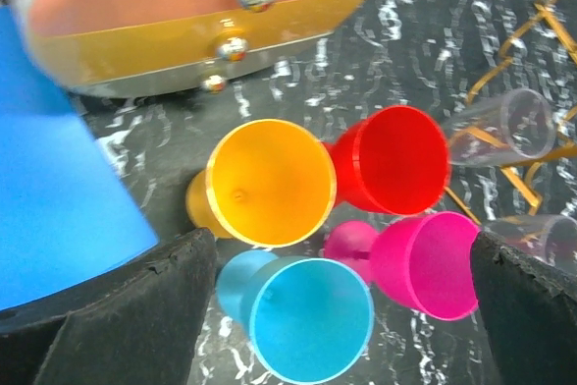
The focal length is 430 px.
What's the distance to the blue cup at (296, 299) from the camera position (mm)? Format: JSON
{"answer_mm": 357}
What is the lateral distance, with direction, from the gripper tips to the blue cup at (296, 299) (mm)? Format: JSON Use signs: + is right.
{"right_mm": -41}
